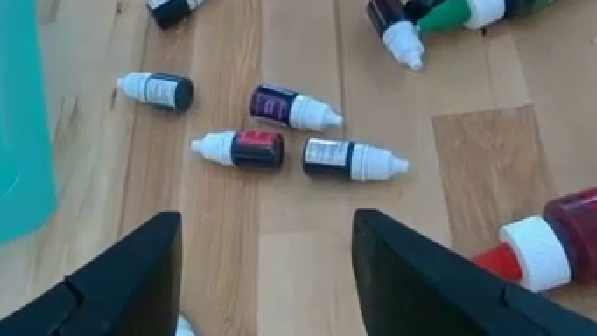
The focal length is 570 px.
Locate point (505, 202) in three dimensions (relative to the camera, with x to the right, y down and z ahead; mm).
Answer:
(90, 15, 268)

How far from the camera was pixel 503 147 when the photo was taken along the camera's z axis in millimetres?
280

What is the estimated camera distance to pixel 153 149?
31.6 cm

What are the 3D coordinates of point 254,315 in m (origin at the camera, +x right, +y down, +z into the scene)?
(-0.021, 0.067, 0.261)

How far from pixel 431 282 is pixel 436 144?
8.46 inches

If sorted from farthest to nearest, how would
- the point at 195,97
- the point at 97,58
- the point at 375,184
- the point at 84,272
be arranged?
the point at 97,58 → the point at 195,97 → the point at 375,184 → the point at 84,272

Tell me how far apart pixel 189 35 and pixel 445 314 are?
1.011ft

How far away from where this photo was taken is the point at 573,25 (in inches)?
12.00

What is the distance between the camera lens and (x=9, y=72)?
29.6cm

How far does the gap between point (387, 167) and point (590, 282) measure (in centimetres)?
9.0

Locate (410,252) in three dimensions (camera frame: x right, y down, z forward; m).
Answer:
(0.016, 0.013, 0.089)

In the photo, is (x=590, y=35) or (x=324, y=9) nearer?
(x=590, y=35)

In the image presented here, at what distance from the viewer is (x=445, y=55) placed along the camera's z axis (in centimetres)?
31.0

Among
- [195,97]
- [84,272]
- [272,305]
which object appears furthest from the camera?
[195,97]

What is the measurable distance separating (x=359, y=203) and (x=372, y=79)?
2.87 inches

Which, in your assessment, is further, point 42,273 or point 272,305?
point 42,273

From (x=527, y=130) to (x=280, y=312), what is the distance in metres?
0.143

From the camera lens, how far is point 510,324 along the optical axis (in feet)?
0.224

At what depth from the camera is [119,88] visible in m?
0.342

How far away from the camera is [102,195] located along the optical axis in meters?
0.307

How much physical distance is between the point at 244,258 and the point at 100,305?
211mm

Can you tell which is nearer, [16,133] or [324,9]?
[16,133]

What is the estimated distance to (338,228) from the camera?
0.275 m
